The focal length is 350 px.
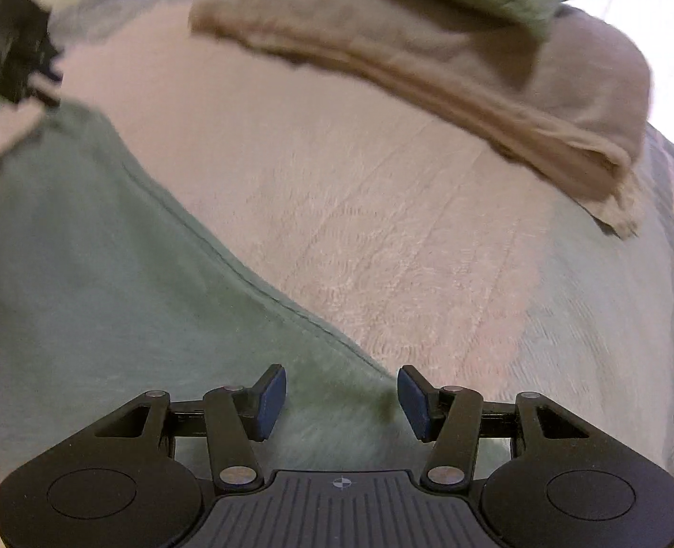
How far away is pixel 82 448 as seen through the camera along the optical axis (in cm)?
5.3

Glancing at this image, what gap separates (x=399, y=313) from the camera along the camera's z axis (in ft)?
0.623

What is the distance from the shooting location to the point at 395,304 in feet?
0.633

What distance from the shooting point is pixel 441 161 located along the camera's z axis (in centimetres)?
27.3

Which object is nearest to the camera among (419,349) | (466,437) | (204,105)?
(466,437)

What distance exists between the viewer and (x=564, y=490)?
0.044 m

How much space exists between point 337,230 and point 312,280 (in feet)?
0.133

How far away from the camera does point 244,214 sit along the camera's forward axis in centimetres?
22.0

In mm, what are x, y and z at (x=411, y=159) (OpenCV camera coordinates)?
(60, -91, 269)

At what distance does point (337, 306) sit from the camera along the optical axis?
0.616 ft

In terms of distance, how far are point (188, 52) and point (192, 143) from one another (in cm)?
22.5

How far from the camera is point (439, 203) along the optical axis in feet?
0.796

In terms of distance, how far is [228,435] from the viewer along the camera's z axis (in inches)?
2.74

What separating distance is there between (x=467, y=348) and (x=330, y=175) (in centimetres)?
15.0

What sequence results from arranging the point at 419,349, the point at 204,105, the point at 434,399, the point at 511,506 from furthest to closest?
the point at 204,105 → the point at 419,349 → the point at 434,399 → the point at 511,506

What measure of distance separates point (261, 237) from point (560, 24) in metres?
0.431

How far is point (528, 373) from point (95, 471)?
0.200 m

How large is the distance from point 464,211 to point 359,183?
0.257 ft

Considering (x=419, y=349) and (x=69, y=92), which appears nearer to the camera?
(x=419, y=349)

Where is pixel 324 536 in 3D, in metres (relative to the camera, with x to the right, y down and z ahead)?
(-0.002, 0.038, 0.041)

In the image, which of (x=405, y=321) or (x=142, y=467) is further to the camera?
(x=405, y=321)

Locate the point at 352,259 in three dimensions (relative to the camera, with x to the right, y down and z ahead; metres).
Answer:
(0.009, -0.009, 0.207)
